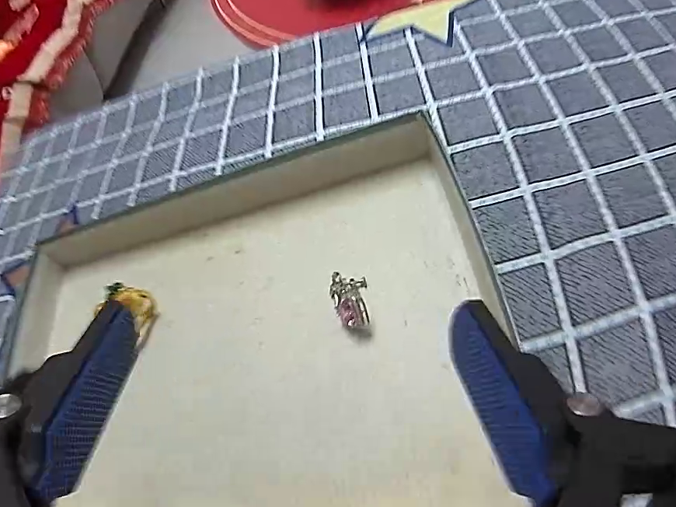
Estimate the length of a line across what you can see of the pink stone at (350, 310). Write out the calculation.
Real size ≈ 2.8 cm
Endpoints: (346, 277), (353, 333)
Size in the image = sqrt((353 - 346)^2 + (333 - 277)^2) = 56 px
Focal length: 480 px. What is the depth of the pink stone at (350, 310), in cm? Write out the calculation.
Distance = focal length * real size / size in the image = 480 * 2.8 / 56 = 24.0 cm
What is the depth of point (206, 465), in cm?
20.3
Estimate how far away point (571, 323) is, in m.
0.184
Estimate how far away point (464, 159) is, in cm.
26.7
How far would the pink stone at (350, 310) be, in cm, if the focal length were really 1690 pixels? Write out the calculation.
Distance = focal length * real size / size in the image = 1690 * 2.8 / 56 = 84.5 cm
